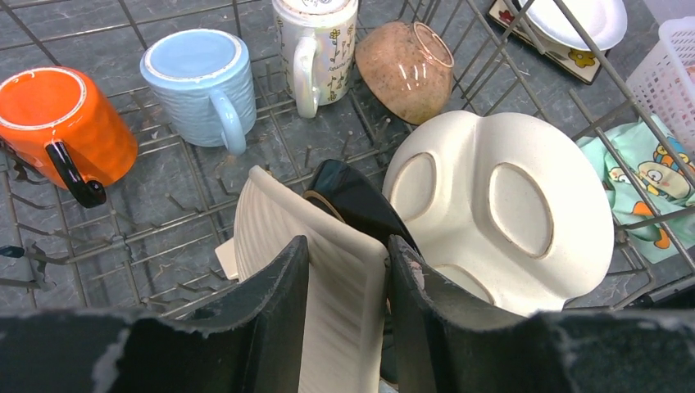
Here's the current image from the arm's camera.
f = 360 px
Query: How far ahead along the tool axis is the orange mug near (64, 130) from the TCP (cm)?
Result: 14.6
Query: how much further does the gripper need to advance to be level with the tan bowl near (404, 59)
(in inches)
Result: 10.5
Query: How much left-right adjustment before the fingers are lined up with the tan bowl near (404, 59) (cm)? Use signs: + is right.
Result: 5.7
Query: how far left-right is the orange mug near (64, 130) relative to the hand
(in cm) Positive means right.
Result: -23.4
